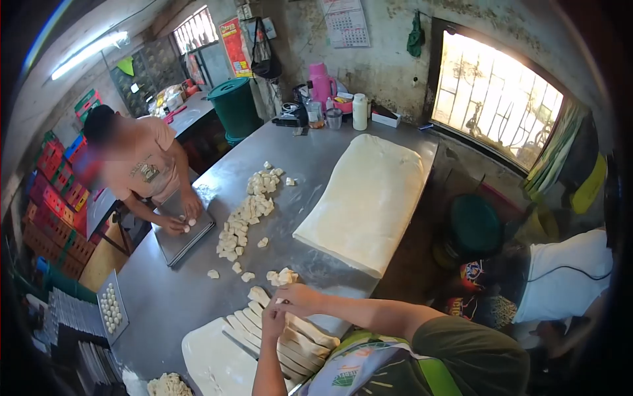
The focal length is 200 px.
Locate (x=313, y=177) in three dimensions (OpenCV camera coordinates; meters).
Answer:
(0.014, -0.123, 1.037)

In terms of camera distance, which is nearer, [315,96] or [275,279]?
[275,279]

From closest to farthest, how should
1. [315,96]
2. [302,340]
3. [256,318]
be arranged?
[302,340] < [256,318] < [315,96]

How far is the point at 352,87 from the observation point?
1.299 m

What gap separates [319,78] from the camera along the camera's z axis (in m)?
1.146

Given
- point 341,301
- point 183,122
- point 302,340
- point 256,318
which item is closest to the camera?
point 341,301

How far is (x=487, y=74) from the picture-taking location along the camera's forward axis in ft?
2.207

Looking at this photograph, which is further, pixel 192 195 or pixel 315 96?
pixel 315 96

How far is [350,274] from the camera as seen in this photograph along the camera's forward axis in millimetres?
712

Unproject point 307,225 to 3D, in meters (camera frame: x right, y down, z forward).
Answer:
(-0.011, 0.101, 0.841)

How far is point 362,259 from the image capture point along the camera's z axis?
0.729 metres

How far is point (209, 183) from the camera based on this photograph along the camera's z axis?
113.3 centimetres

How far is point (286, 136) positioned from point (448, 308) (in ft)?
4.631

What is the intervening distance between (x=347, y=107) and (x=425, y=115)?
53.8cm

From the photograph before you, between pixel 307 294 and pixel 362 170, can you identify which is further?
pixel 362 170

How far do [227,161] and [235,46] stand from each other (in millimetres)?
1386

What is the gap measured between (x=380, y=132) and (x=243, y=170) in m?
0.913

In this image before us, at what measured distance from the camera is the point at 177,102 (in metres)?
2.286

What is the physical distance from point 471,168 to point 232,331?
67.25 inches

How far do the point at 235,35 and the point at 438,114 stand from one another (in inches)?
76.95

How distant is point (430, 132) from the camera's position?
1.142 metres

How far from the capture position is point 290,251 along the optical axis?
2.627ft

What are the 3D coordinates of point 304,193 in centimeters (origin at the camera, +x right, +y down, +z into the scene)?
(-2.7, -3.8, 98.5)
